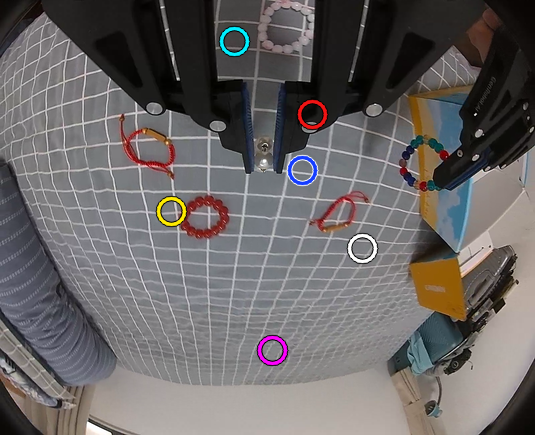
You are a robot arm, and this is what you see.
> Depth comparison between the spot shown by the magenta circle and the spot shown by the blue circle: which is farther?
The spot shown by the magenta circle
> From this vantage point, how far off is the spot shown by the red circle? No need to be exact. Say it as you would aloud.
Seventy millimetres
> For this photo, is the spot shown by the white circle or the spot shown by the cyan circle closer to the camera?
The spot shown by the cyan circle
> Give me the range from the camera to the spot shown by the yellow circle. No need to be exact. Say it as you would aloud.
Two hundred seventy-seven millimetres
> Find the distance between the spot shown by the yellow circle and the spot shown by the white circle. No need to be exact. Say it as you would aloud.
Three hundred thirty-three millimetres
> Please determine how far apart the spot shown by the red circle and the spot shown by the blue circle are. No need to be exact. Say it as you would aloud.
One hundred eighty-eight millimetres
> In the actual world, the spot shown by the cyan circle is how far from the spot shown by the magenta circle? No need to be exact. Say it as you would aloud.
Seven hundred eighty millimetres
